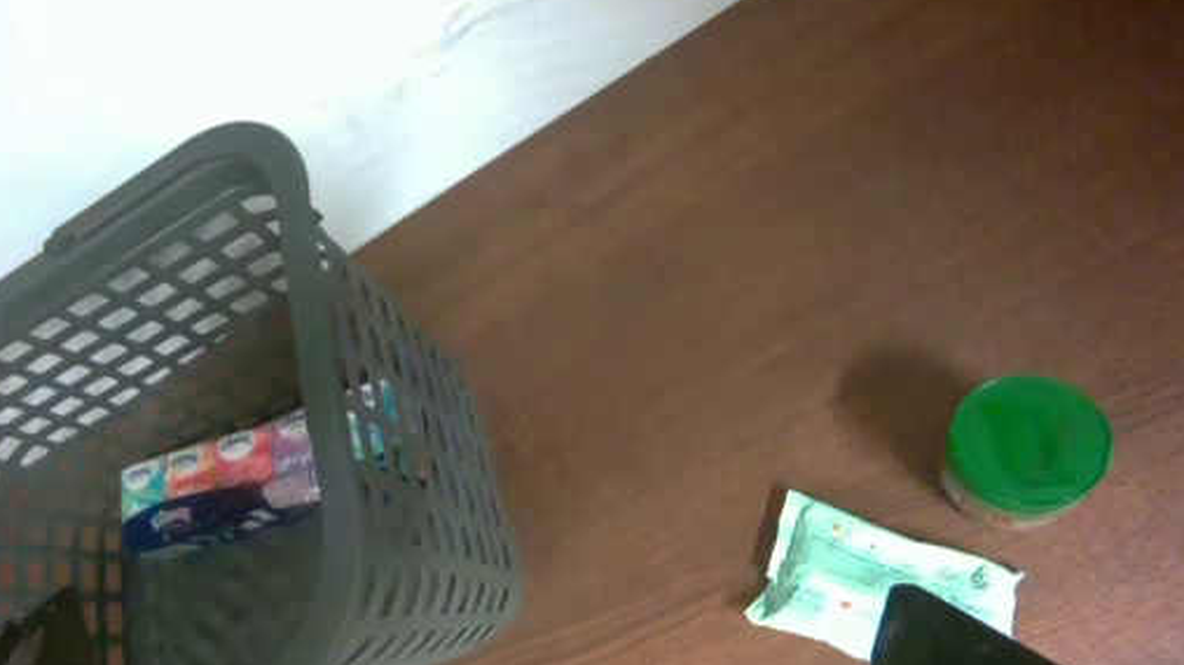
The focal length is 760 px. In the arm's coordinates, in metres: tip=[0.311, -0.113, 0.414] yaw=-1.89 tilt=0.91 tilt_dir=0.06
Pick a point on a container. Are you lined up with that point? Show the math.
Container: at (1028, 434)
Spot straight below the gripper: (796, 653)
Error right in the picture ~ 0.128 m
Error up in the picture ~ 0.098 m
Picture right, in the arm's axes = (cos(yaw), sin(yaw)) = (cos(-1.89), sin(-1.89)) = (-0.314, -0.949)
Picture up, in the arm's axes = (-sin(yaw), cos(yaw)) = (0.949, -0.314)
Move = error right * picture right + error up * picture up = 0.128 * (-0.314, -0.949) + 0.098 * (0.949, -0.314) = (0.053, -0.152) m
Target = tip + move = (0.311, -0.113) + (0.053, -0.152) = (0.364, -0.265) m
Distance to move = sqrt(0.053**2 + (-0.152)**2) = 0.161 m
Lined up (within 0.02 m)? 0.161 >= 0.02, so no
